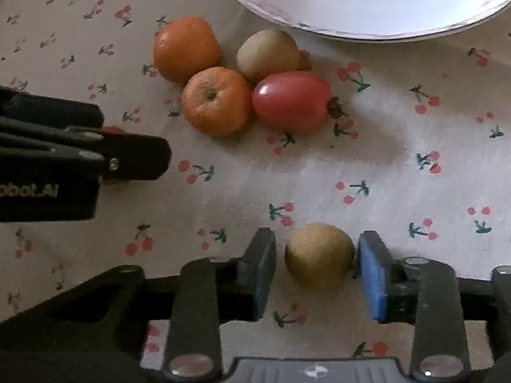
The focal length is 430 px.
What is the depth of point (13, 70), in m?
0.245
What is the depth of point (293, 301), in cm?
16.5
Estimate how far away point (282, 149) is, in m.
0.198
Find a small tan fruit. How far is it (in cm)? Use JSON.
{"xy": [319, 254], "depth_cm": 13.6}
